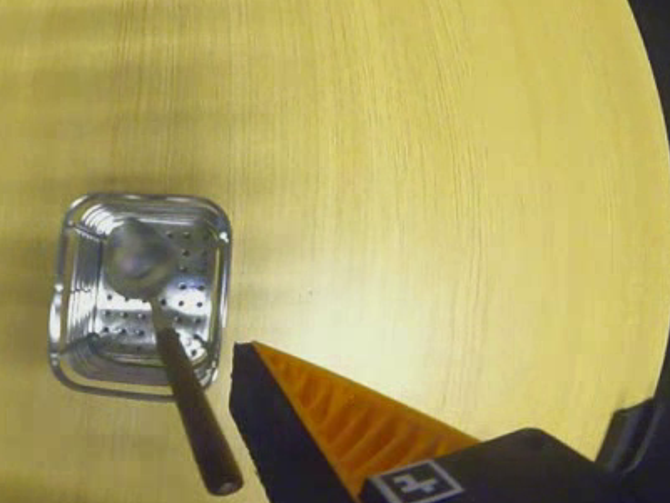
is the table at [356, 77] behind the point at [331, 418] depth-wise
yes
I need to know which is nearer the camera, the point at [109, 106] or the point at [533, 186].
the point at [109, 106]
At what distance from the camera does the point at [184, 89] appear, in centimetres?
about 32.9 cm
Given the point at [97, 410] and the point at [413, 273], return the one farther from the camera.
the point at [413, 273]
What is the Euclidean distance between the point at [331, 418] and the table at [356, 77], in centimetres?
about 29.4 cm
